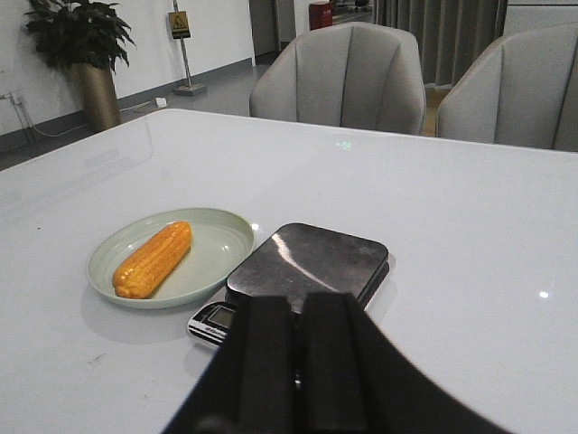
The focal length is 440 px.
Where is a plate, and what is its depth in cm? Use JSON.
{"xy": [223, 239], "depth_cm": 58.3}
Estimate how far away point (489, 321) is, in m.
0.43
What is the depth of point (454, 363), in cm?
39.3
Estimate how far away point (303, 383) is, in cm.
8.4
